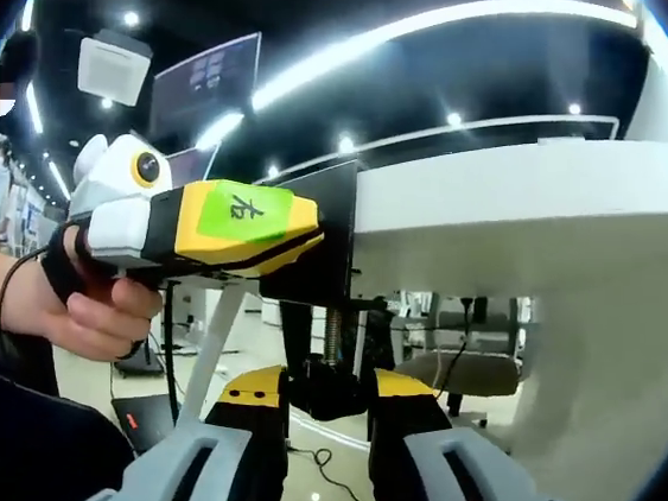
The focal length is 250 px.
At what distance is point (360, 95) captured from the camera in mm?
2633

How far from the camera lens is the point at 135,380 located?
98.8cm

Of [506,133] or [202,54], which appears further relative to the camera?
[506,133]

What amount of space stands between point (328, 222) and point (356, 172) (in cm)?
2.2

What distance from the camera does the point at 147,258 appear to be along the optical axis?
7.7 cm

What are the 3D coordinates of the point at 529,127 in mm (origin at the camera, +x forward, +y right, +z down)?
(2232, 2574, -1600)

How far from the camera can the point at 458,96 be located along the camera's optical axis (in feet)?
7.63

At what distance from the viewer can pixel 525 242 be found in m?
0.08

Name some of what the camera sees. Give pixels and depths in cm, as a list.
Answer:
- fixture (316, 274): 9.3 cm

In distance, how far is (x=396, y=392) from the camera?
8.0cm

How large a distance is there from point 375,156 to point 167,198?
397.2 centimetres

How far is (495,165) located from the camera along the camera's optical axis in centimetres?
6.2

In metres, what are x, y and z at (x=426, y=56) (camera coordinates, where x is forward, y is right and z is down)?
(1.893, 0.971, -2.014)

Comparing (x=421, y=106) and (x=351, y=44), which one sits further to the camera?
(x=421, y=106)

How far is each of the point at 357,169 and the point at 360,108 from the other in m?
3.31

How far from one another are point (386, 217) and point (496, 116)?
141.52 inches

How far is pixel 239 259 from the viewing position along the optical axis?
0.09m
